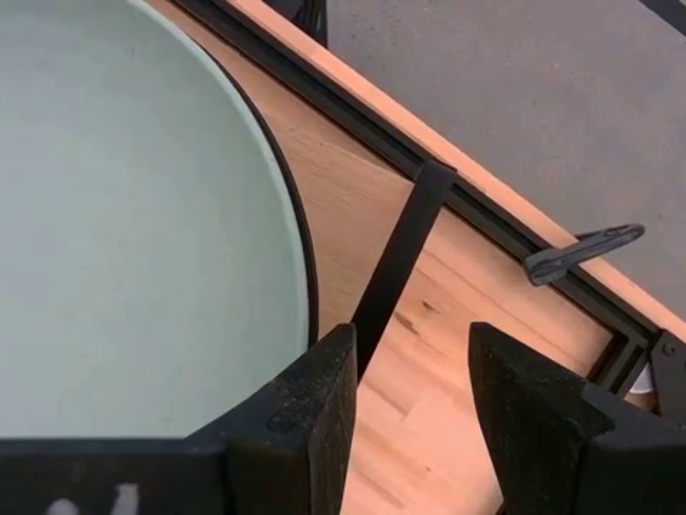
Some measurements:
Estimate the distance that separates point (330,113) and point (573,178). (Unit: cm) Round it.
110 centimeters
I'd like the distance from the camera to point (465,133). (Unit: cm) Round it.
121 centimeters
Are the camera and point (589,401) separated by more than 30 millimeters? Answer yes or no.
yes
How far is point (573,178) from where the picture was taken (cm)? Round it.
122 centimeters
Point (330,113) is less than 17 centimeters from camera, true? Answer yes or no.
no
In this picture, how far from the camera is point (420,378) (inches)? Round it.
13 inches
